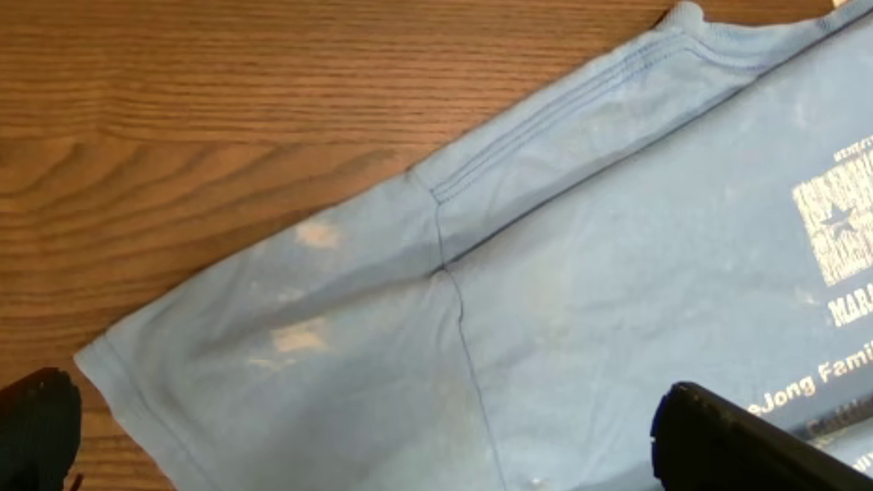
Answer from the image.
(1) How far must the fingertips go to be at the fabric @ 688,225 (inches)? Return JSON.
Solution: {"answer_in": 9.9}
